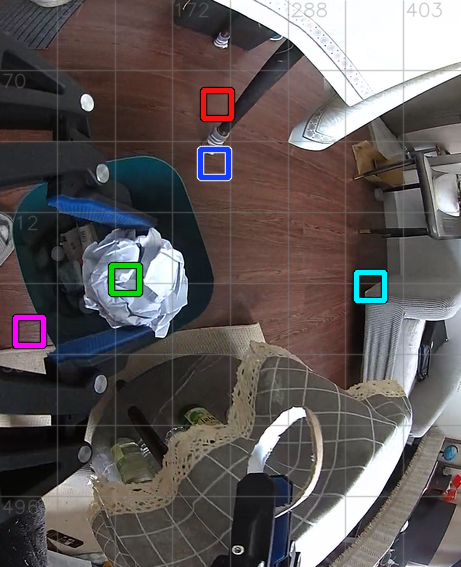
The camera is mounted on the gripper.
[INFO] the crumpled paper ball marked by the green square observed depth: 9.9 cm
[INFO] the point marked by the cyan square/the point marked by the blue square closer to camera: the point marked by the blue square
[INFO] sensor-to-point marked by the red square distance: 64.3 cm
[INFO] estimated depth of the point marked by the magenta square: 39.8 cm
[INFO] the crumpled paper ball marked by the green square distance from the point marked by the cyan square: 142.5 cm
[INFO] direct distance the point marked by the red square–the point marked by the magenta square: 81.6 cm
